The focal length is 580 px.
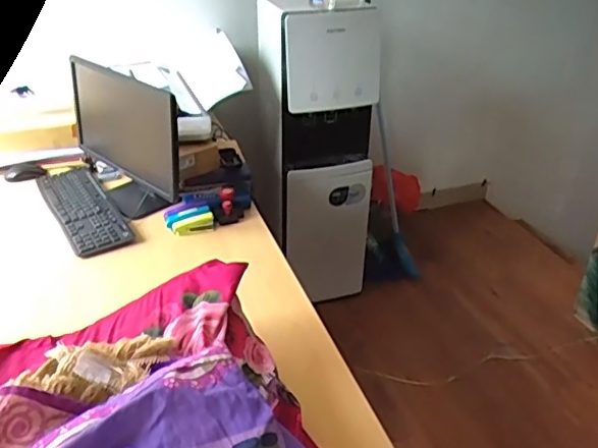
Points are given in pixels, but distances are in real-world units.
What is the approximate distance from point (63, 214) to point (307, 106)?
0.93 metres

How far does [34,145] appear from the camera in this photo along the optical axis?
5.938 ft

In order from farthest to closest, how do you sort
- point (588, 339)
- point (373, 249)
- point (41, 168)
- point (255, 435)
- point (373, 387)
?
1. point (373, 249)
2. point (588, 339)
3. point (373, 387)
4. point (41, 168)
5. point (255, 435)

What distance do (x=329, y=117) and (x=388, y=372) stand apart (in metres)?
0.97

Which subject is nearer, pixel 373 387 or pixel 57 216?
pixel 57 216

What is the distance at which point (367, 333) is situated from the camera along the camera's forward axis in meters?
2.29

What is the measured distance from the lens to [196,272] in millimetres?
1008

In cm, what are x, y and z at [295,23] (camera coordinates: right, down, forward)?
(-1.0, -68.2, 196.3)

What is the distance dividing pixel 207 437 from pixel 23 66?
192.1 centimetres

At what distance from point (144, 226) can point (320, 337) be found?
0.61 meters

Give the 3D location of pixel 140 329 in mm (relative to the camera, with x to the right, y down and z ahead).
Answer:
(-257, 170, 931)

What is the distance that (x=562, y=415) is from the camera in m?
1.87

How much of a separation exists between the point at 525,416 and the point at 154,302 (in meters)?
1.42

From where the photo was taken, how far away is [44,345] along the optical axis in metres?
0.94

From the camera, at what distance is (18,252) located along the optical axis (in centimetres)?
169.9

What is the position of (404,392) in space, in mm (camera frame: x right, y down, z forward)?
(358, 569, 1944)

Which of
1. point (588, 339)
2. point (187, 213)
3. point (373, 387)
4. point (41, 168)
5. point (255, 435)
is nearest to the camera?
point (255, 435)

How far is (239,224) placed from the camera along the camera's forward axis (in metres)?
1.49

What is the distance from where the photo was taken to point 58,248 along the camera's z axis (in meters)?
1.44

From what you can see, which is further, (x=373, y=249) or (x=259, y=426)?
(x=373, y=249)

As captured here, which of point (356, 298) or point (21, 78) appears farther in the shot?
point (356, 298)

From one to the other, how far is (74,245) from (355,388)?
770 mm

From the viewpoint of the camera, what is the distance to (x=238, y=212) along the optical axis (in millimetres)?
1514
